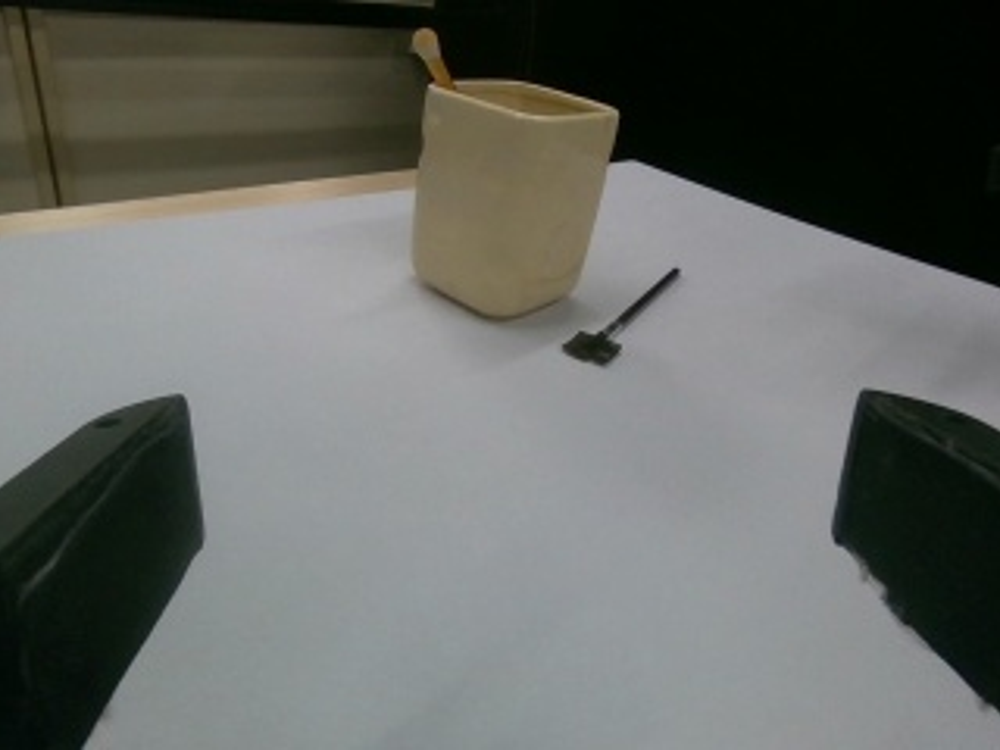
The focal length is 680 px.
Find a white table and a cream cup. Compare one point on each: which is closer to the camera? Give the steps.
White table: pixel (304, 407), depth ≈ 28.6 cm
Cream cup: pixel (507, 195), depth ≈ 33.3 cm
Compare the depths: 28.6 < 33.3
Closer to the camera: white table
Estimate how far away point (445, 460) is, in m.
0.27
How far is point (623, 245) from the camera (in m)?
0.51
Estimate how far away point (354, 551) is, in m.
0.22
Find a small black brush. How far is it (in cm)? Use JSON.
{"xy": [623, 320], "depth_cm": 39.3}
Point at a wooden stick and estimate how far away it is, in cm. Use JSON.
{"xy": [432, 54], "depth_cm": 34.5}
